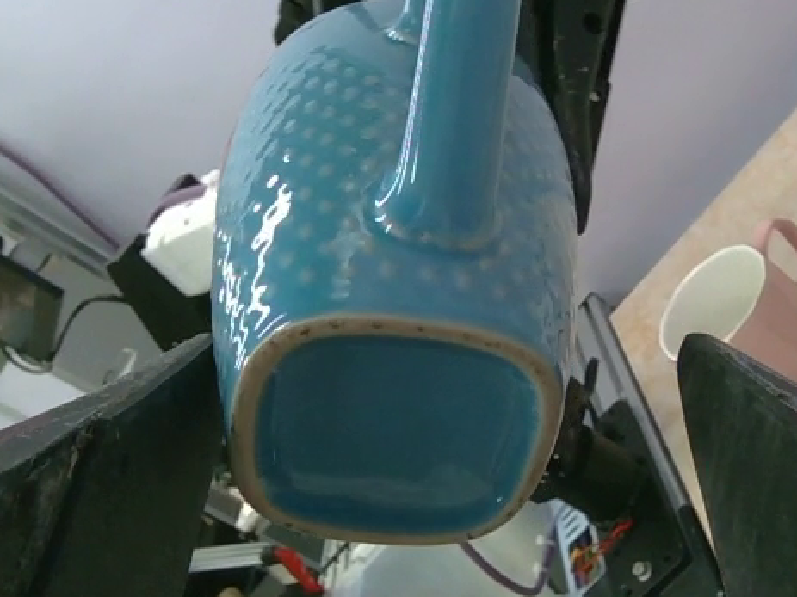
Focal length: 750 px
Query: From this camera angle, which side of the pink cup at (782, 326) should you avoid searching to find the blue-grey mug at (396, 214): right or left?
Result: Right
Query: If tape were laid horizontally from the left edge of the picture, which would it reach using less tape, the blue-grey mug at (396, 214) or the pink cup at (782, 326)?
Result: The blue-grey mug
Query: If this scene were split into depth-ordered layers for compositing, would the layer for the pink cup at (782, 326) sit above the layer for the blue-grey mug at (396, 214)?
Result: No
Query: Sorting by position in the frame with the highest in the image listed first, which of the blue-grey mug at (396, 214) or the pink cup at (782, 326) comes first?
Result: The blue-grey mug
